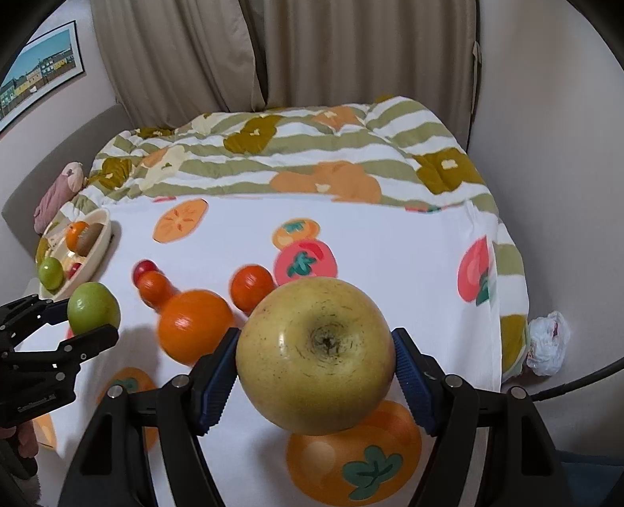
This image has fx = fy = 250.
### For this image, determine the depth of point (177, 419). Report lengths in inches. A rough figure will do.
2 inches

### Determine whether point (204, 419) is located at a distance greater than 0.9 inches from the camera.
yes

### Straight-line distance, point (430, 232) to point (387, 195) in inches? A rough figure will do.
13 inches

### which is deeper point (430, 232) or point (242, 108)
point (242, 108)

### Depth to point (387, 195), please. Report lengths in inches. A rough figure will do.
21 inches

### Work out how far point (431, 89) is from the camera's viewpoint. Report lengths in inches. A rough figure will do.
35 inches

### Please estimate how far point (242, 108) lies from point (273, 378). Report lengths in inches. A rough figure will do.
52 inches

